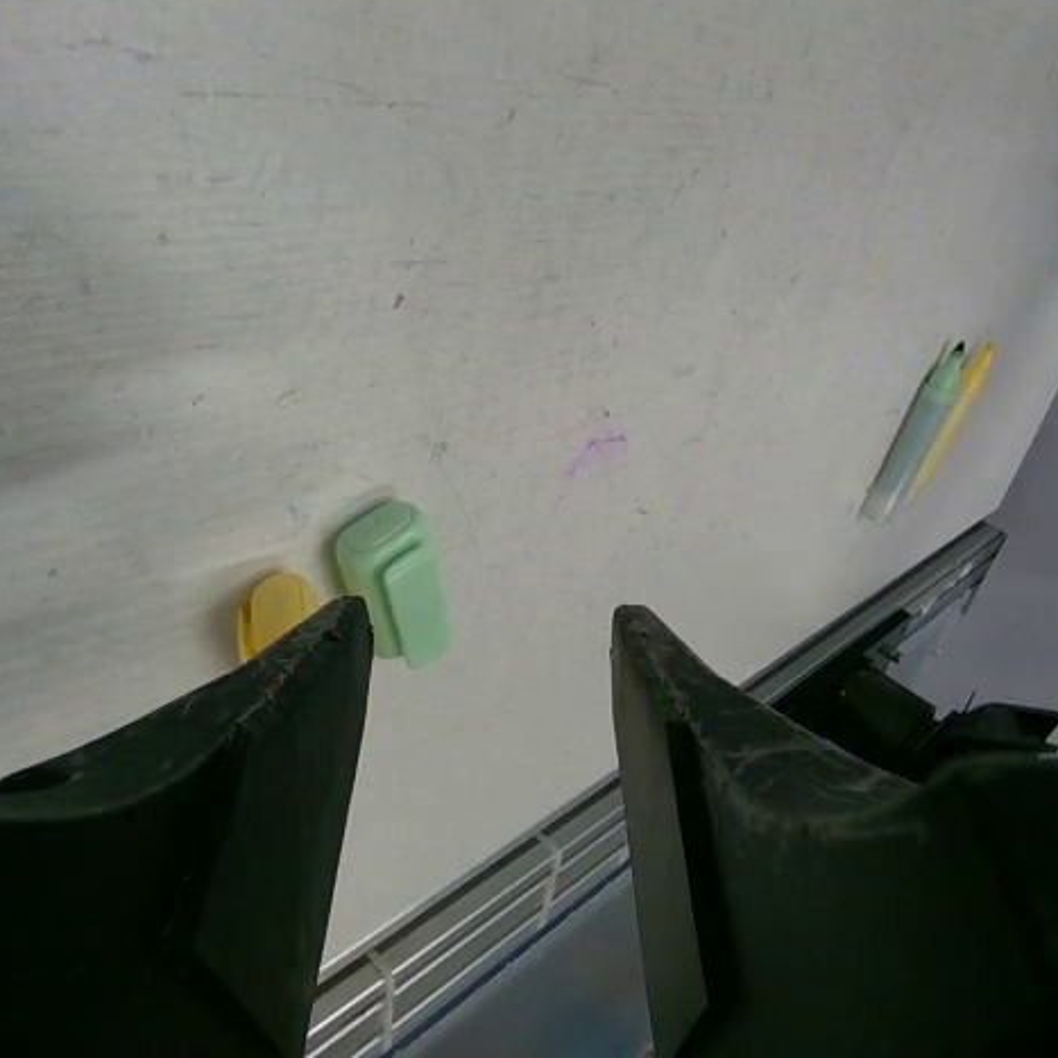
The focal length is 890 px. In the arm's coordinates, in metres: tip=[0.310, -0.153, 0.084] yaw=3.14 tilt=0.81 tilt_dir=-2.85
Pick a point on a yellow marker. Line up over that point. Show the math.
Yellow marker: at (282, 599)
Spot straight below the gripper: (265, 458)
Offset right in the image ≈ -0.008 m
Offset up in the image ≈ -0.030 m
Image right, in the arm's axes = (cos(yaw), sin(yaw)) = (cos(3.14), sin(3.14)) = (-1.000, 0.002)
Image up, in the arm's axes = (-sin(yaw), cos(yaw)) = (-0.002, -1.000)
Move = offset right × image right + offset up × image up = -0.008 × (-1.000, 0.002) + (-0.030) × (-0.002, -1.000) = (0.008, 0.030) m
Goal = tip + move = (0.310, -0.153) + (0.008, 0.030) = (0.318, -0.123) m
Distance to move = √(0.008² + 0.030²) = 0.031 m
Lined up before the move (within 0.02 m)? 0.031 ≥ 0.02, so no
